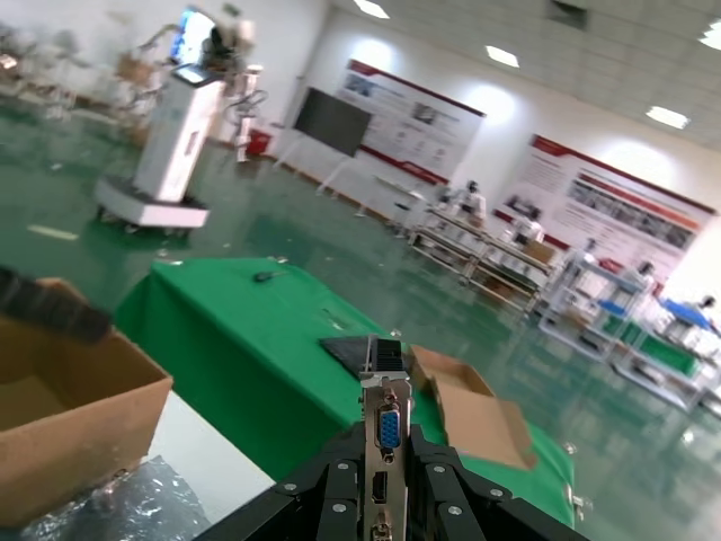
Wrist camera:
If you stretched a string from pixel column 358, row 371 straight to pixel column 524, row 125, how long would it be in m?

Best guess: 7.36 m.

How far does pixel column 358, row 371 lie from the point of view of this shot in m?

Roughly 1.13 m from the viewpoint.

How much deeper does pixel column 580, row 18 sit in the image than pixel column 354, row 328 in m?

Something like 3.85 m.

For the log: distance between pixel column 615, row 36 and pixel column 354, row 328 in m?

I get 5.78 m.

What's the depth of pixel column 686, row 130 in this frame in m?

I'd estimate 6.46 m.

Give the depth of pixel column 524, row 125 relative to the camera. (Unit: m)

Its depth is about 7.39 m.

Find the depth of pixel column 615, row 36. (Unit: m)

Somewhere near 5.25 m.

